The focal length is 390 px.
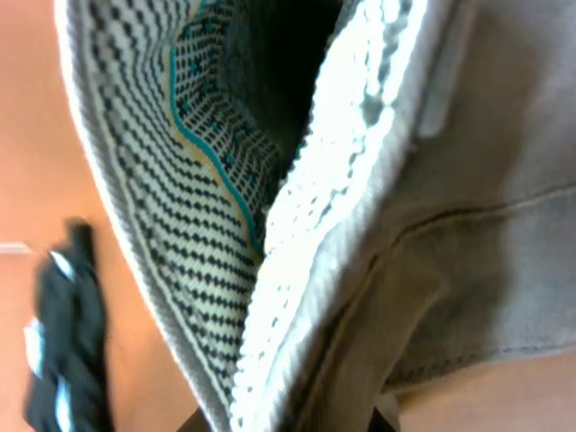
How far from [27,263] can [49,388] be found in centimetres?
45.7

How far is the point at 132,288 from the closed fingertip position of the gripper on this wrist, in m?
0.500

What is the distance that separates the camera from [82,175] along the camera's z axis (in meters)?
0.582

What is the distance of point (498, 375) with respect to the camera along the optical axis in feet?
0.773

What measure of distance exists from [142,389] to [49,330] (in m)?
0.230

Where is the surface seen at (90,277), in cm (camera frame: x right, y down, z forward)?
(-31.2, 9.8, 61.3)

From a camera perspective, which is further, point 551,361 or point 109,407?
point 109,407

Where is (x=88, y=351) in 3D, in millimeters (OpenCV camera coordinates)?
(-289, 196, 560)

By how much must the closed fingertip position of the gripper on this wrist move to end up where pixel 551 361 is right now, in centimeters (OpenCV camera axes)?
(14.9, 4.8, 12.3)

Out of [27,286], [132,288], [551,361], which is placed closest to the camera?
[551,361]

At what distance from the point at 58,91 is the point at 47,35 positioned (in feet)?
0.269

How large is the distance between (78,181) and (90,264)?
133 millimetres

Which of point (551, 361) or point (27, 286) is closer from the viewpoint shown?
point (551, 361)

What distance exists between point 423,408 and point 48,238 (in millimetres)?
813

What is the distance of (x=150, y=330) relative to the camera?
50.0 cm

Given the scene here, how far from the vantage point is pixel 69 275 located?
2.114 feet

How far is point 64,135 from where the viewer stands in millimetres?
472

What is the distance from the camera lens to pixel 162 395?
1.533 ft

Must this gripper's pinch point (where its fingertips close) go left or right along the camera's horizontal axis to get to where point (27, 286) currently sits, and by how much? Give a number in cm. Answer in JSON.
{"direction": "left", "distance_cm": 61.5}

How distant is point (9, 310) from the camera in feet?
2.868

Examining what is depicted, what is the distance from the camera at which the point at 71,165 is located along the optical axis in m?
0.545

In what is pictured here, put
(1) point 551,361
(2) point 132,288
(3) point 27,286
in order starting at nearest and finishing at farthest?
(1) point 551,361, (2) point 132,288, (3) point 27,286

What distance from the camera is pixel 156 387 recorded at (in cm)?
47.9

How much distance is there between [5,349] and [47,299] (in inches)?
12.57

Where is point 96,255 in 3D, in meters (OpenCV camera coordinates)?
(-0.310, 0.063, 0.627)
